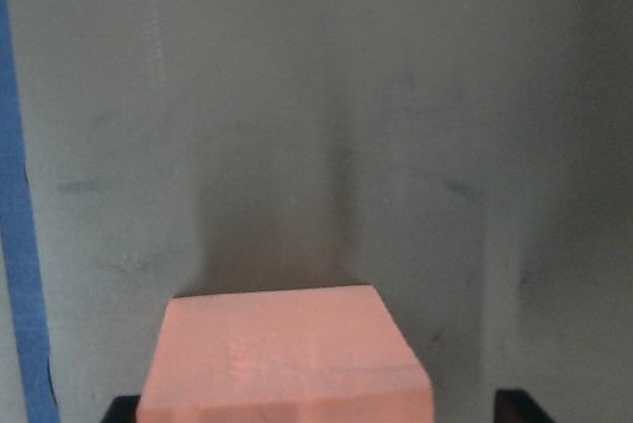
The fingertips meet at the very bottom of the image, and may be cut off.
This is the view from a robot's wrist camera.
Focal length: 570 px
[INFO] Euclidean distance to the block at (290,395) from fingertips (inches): 1.8
